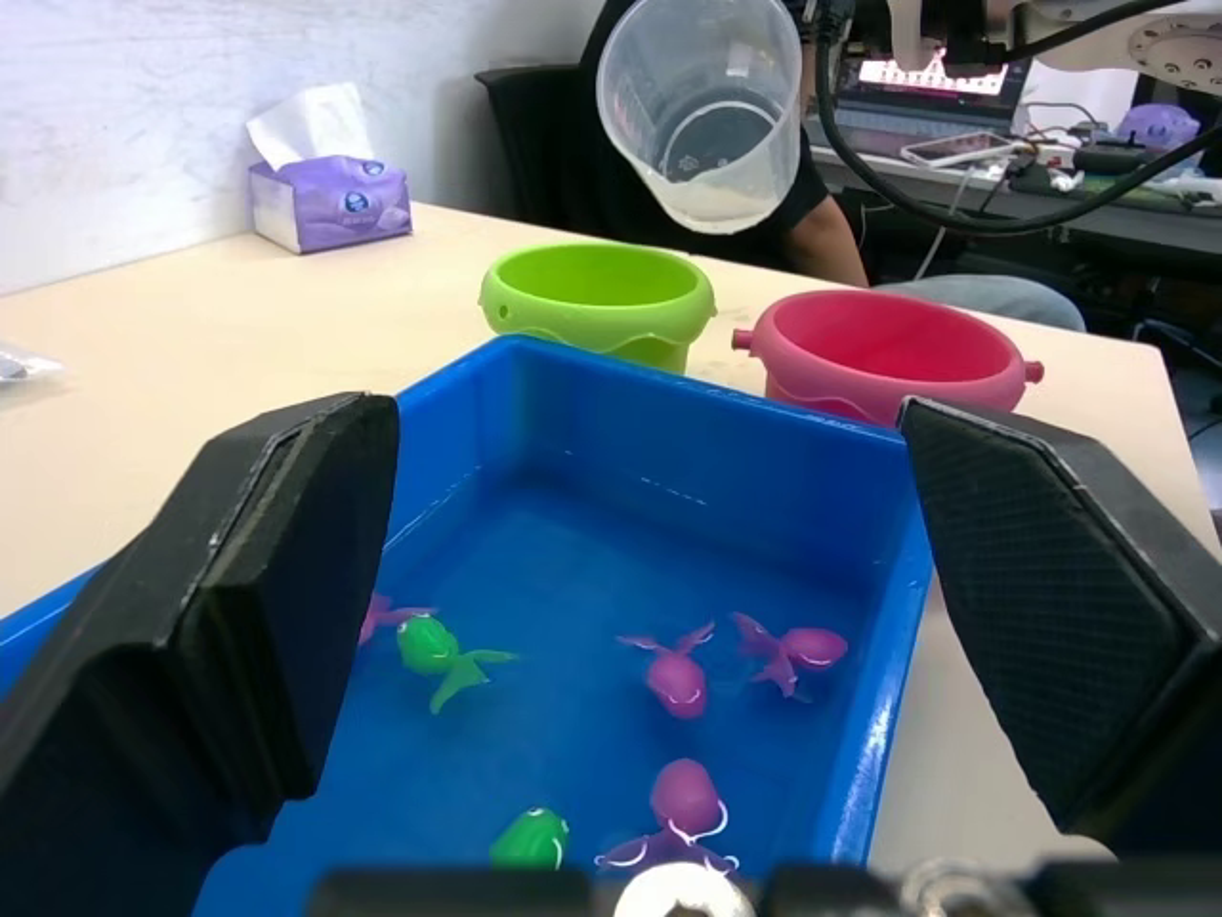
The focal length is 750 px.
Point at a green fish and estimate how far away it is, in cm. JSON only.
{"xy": [430, 650], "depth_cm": 24.5}
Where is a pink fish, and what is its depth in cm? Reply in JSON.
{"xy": [808, 648], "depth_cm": 25.9}
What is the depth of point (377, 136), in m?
0.84
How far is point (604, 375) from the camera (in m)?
0.32
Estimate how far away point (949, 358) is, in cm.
36.7
